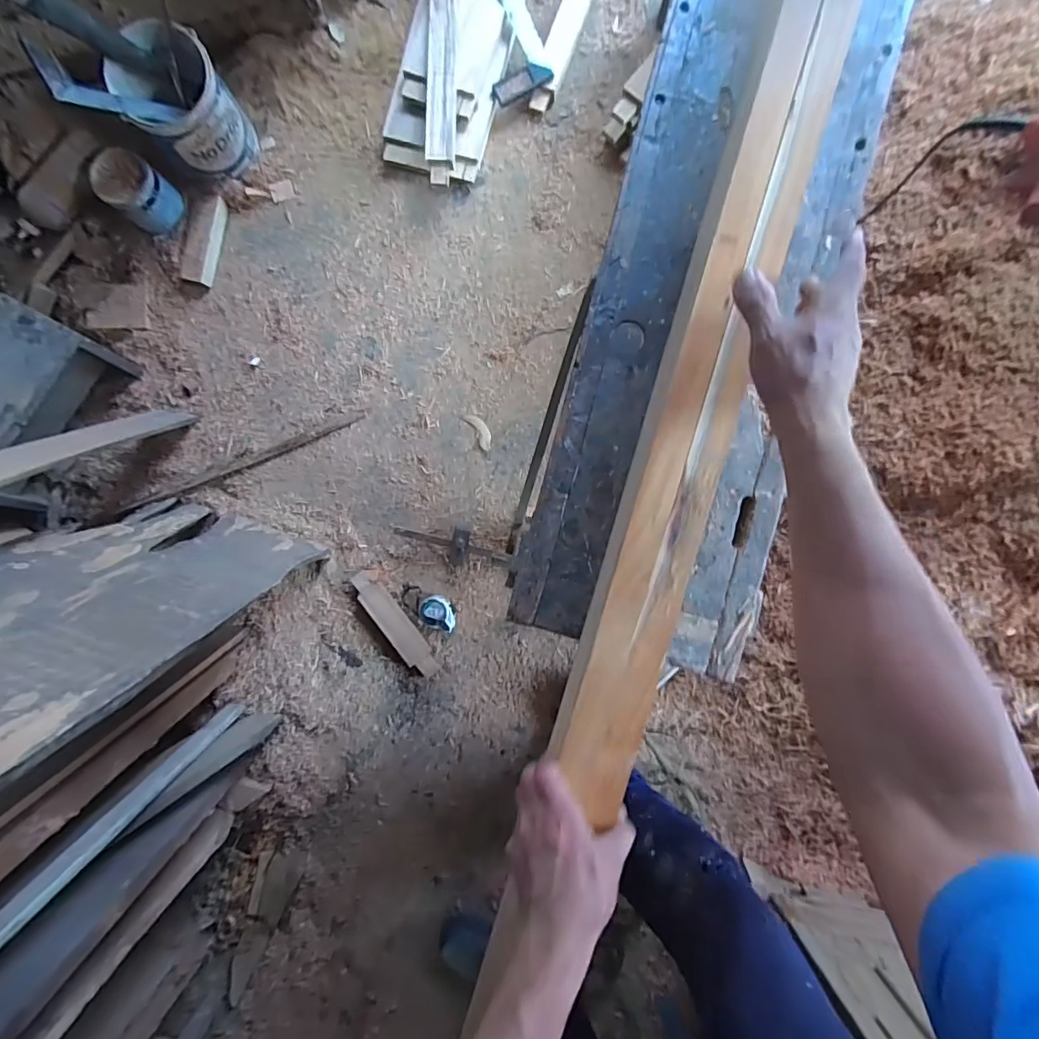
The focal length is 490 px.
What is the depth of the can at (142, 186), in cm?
97.9
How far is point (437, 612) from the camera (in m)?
1.01
